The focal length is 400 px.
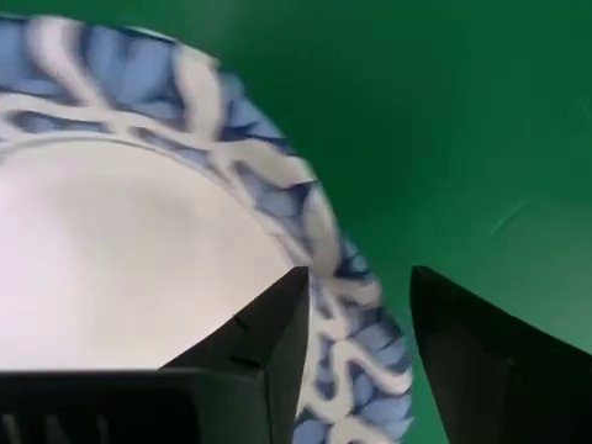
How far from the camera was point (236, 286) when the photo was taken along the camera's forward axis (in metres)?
0.145

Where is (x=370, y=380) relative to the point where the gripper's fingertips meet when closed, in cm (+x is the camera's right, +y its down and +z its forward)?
(0.1, 2.8, 0.9)

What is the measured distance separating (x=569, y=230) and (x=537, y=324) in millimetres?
40

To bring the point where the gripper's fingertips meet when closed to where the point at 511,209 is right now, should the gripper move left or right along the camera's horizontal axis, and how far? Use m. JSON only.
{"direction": "right", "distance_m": 0.061}

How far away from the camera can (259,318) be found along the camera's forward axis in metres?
0.075

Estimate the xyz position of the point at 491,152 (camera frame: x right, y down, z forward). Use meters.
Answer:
(0.071, -0.025, 0.140)

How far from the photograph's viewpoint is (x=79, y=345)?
15.4cm

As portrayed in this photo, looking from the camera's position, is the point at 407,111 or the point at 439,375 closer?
the point at 439,375

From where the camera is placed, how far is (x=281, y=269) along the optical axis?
131mm

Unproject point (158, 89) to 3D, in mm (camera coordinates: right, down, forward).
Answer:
(-29, -28, 88)

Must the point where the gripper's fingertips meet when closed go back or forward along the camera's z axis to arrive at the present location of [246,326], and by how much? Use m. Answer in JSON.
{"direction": "back", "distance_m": 0.035}

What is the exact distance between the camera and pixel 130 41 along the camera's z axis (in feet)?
0.273

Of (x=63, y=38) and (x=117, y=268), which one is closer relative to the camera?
(x=63, y=38)

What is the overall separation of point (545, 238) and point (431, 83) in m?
0.076

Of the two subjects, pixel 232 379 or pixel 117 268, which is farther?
pixel 117 268

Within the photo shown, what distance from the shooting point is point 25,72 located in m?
0.089

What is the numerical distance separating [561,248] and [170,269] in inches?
5.87

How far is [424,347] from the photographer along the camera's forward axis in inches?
3.67

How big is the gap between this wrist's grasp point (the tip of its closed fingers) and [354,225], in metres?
0.042

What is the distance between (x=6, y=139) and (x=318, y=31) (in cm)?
9.3

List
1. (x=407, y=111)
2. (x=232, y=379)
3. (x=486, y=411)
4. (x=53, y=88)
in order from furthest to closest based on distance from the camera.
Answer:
(x=407, y=111) > (x=53, y=88) > (x=486, y=411) > (x=232, y=379)

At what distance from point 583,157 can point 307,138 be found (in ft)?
0.340

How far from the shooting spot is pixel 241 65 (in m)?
0.131

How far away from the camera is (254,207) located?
11.4 cm

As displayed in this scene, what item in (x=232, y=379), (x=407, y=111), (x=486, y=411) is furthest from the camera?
(x=407, y=111)

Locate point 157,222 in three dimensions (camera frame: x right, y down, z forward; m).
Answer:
(-0.046, 0.000, 0.139)

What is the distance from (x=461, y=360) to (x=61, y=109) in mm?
103
